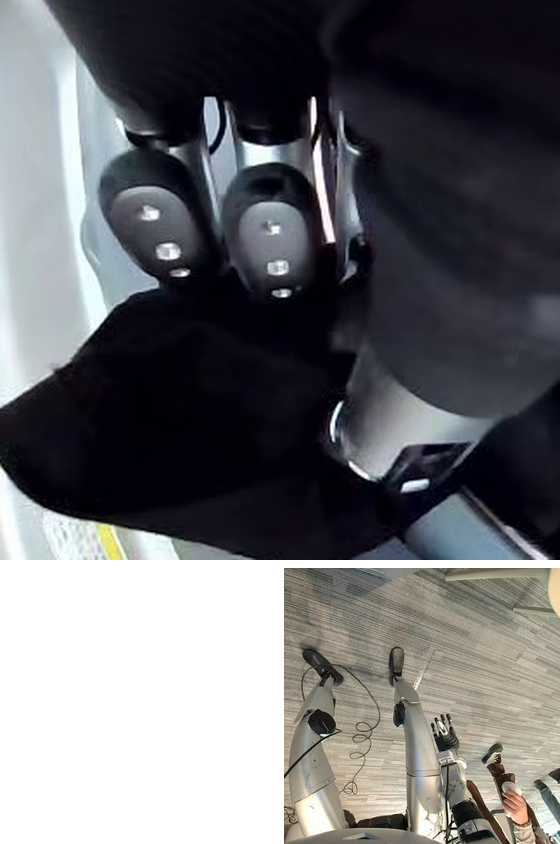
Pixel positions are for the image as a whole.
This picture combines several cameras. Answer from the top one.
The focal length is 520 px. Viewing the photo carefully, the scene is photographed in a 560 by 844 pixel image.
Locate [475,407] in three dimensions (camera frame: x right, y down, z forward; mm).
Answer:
(23, 15, 59)

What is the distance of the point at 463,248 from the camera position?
0.046 m

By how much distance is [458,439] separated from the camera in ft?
0.221

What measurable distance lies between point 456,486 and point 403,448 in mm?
24

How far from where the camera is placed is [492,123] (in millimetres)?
41

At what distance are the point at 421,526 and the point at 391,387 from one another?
47mm

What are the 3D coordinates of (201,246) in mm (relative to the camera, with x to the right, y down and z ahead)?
(-14, -6, 93)

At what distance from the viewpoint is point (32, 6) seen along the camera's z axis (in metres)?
0.135

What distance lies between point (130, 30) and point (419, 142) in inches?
1.20

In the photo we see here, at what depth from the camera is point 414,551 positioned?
0.088m

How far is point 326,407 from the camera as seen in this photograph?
86mm

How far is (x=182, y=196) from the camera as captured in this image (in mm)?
82

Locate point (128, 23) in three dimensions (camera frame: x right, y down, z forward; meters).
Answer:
(-0.015, -0.025, 0.054)

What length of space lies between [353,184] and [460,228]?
0.012 metres

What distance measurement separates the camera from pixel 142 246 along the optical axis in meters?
0.091

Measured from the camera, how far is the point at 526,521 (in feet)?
0.275
